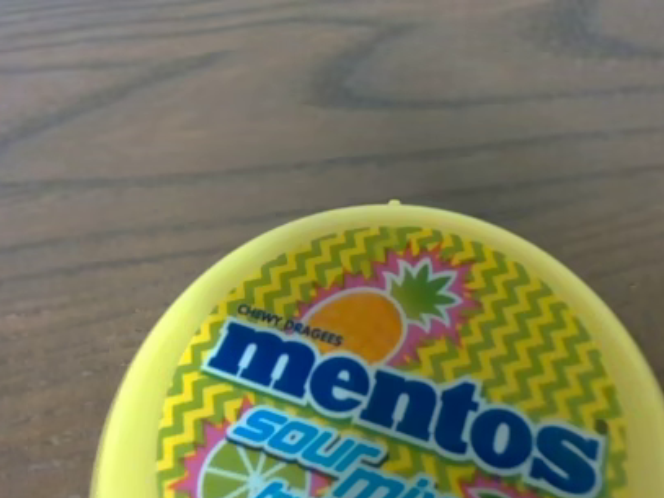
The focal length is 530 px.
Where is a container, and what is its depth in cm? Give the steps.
Location: (390, 422)
Opposite edges: (118, 395), (661, 395)
Apparent size = 661 − 118 = 543 px
Real size ≈ 7.0 cm
Depth = focal length × real size ÷ apparent size = 530 × 7.0 ÷ 543 = 6.8 cm
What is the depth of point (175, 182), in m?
0.175
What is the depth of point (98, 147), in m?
0.184
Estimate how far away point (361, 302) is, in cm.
7.5
